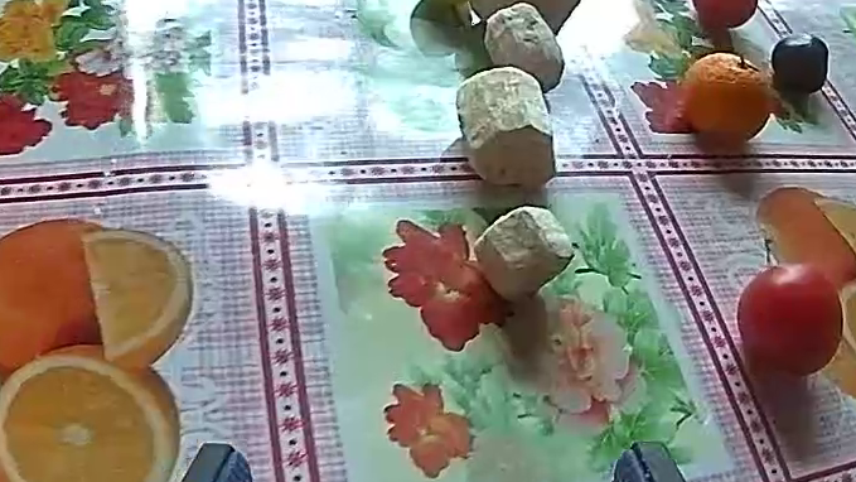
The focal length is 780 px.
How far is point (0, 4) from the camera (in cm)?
26.2
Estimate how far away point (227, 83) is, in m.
0.251
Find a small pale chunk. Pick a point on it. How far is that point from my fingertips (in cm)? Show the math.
Where the fingertips would meet: pixel (428, 460), depth ≈ 13.1 cm
Small pale chunk: pixel (501, 104), depth ≈ 23.0 cm
Forward = object depth − fingertip depth = 23.0 − 13.1 = 9.9 cm
Right of the fingertips ≈ 2.1 cm
Down from the fingertips ≈ -8.1 cm
Total distance = √(forward² + right² + down²) = √(9.9² + 2.1² + (-8.1)²) = 13.0 cm
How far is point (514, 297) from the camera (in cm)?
20.8
